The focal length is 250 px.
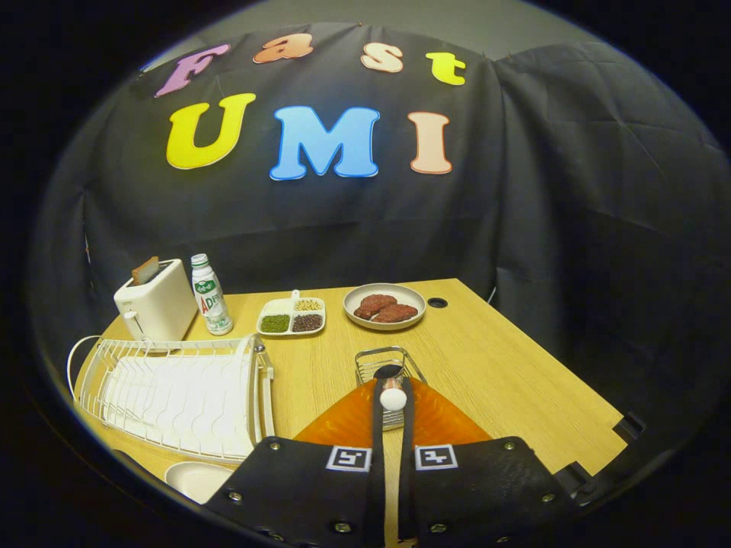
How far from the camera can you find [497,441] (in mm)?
59

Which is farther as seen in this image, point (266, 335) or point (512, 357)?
point (266, 335)

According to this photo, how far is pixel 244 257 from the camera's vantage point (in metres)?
0.710

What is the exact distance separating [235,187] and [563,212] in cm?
104.5

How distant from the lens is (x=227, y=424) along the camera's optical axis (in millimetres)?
243

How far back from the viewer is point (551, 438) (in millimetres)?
174

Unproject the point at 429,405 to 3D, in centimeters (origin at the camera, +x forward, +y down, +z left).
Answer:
(10.1, 7.2, -2.9)

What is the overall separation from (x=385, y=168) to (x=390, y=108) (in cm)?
26.7

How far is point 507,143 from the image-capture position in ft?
2.418

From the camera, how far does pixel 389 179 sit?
0.747m

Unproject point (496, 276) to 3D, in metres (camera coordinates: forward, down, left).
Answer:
(0.888, 0.008, -0.515)

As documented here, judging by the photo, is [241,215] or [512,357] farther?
[241,215]

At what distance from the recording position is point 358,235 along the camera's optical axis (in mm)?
781

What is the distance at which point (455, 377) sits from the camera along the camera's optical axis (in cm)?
32.9

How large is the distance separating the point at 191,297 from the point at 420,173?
0.796 metres

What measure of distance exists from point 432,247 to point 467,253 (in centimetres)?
15.9

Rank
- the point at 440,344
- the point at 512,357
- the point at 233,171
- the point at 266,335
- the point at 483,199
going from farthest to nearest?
the point at 483,199 > the point at 233,171 > the point at 266,335 > the point at 440,344 > the point at 512,357

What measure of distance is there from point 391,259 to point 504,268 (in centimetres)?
44.4

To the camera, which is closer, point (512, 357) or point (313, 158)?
point (512, 357)

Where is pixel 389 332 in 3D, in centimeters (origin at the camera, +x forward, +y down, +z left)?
(47.5, 13.1, -4.5)

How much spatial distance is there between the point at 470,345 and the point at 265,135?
83.9 centimetres

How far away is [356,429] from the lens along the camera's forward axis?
3.28 inches

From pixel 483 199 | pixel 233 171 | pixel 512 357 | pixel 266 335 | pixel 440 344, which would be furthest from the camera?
pixel 483 199
